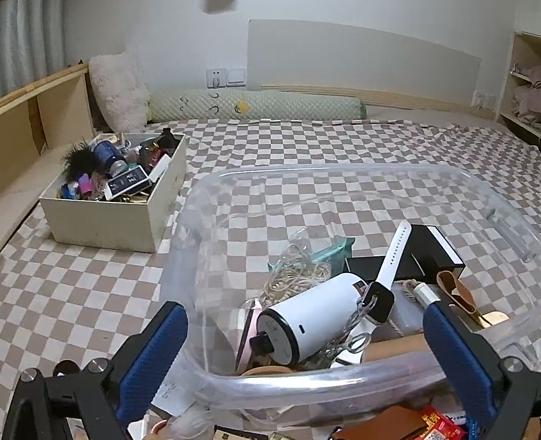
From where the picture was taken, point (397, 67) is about 1.076 m away.
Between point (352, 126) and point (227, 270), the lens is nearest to point (227, 270).
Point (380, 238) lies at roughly 0.522 m from the camera.
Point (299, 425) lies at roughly 0.269 m from the camera.
